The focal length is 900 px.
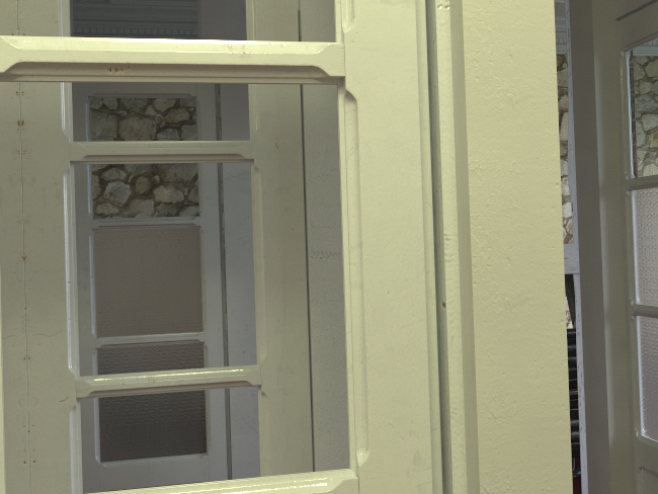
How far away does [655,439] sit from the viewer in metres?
2.94

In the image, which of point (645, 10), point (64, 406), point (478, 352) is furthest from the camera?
point (645, 10)

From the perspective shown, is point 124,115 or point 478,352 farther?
point 124,115

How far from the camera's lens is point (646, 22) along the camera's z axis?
9.38 feet

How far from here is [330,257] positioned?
1.76 metres

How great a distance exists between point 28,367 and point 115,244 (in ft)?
5.06

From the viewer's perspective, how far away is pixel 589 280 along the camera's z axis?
124 inches

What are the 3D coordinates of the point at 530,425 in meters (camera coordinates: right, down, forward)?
(0.20, 0.18, 0.90)

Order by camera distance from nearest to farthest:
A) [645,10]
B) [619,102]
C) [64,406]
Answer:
1. [64,406]
2. [645,10]
3. [619,102]

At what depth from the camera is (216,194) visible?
3.24 meters

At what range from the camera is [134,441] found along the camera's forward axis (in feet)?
10.5

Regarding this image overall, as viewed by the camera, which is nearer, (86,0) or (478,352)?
(478,352)

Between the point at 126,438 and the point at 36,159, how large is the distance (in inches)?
68.3

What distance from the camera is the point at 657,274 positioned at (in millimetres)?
2882

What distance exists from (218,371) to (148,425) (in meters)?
1.57

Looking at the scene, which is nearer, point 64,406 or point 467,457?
point 467,457

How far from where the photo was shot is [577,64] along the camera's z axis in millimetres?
3186

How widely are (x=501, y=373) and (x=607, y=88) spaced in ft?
7.92

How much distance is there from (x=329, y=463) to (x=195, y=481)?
159 centimetres

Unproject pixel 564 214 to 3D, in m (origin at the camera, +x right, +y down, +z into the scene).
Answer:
(1.75, -0.24, 6.56)

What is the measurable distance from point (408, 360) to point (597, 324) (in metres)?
2.37

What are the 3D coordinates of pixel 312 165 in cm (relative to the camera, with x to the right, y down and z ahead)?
(-3, -16, 176)

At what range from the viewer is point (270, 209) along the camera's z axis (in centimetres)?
175
